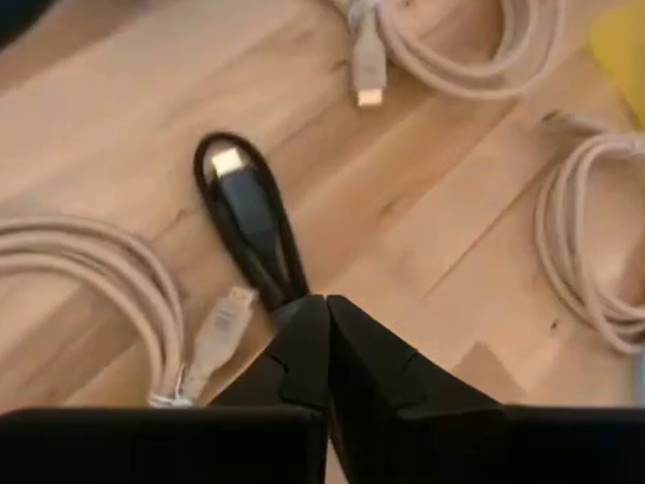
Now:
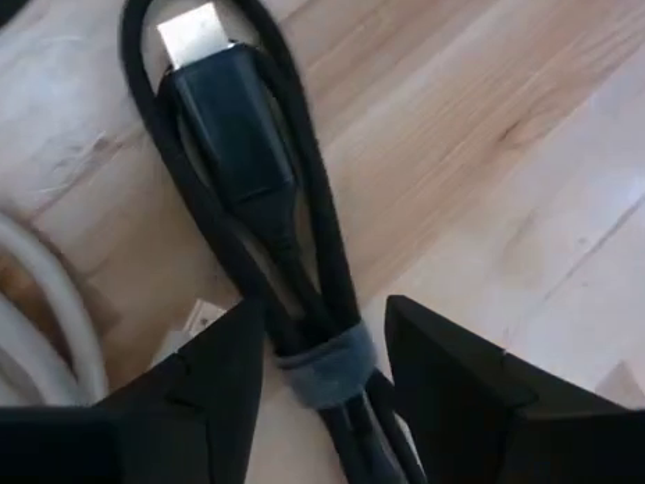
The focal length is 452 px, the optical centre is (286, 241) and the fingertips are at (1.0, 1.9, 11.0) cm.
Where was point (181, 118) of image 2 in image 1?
[220, 199]
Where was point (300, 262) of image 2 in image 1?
[278, 266]
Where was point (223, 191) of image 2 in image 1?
[241, 231]
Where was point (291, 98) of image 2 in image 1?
[271, 189]
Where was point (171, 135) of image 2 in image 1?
[216, 206]
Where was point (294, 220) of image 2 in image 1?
[275, 247]
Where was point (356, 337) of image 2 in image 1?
[306, 301]
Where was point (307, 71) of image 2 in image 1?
[279, 178]
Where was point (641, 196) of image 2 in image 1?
[471, 244]
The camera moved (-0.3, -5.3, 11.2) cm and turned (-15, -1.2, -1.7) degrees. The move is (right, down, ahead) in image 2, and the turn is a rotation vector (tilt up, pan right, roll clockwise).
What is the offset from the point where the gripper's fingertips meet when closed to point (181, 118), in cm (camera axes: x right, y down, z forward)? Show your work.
Match in image 1: (220, 199)
Lens distortion: small
Without the rotation = (220, 199) rotated by (15, 1.2, 1.7) degrees = (229, 72)
Parallax in x = 229 − 181 = 48 px
Pixels from centre = 229 − 286 = -57 px
Depth = (focal length × move right − pixels from centre × move ahead) ÷ parallax = (452 × (-0.3) − (-57) × 11.2) ÷ 48 = (-135.6 − (-638.4)) ÷ 48 = 502.8 ÷ 48 = 10.5 cm
Right of the camera = (x − centre x) × depth ÷ focal length = (181 − 286) × 10.5 ÷ 452 = -2.4 cm
Down from the camera = (y − centre y) × depth ÷ focal length = (118 − 241) × 10.5 ÷ 452 = -2.9 cm
Offset = (right, down, depth) − fingertips = (-2.4, -2.9, 10.5) − (1.0, 1.9, 11.0) = (-3.4, -4.8, -0.5) cm
Would the fingertips close on that exact spot? no
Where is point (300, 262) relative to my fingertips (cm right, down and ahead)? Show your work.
Match in image 1: (278, 266)
Lens distortion: small
Without the rotation = (278, 266) rotated by (15, 1.2, 1.7) degrees = (288, 146)
Parallax in y = 146 − 262 = -116 px
Pixels from centre = 146 − 241 = -95 px
Depth = (focal length × move down − pixels from centre × move ahead) ÷ parallax = (452 × (-5.3) − (-95) × 11.2) ÷ (-116) = (-2395.6 − (-1064)) ÷ (-116) = -1331.6 ÷ (-116) = 11.5 cm
Right of the camera = (x − centre x) × depth ÷ focal length = (300 − 286) × 11.5 ÷ 452 = 0.4 cm
Down from the camera = (y − centre y) × depth ÷ focal length = (262 − 241) × 11.5 ÷ 452 = 0.5 cm
Offset = (right, down, depth) − fingertips = (0.4, 0.5, 11.5) − (1.0, 1.9, 11.0) = (-0.6, -1.4, 0.5) cm
Would the fingertips close on that exact spot? maybe
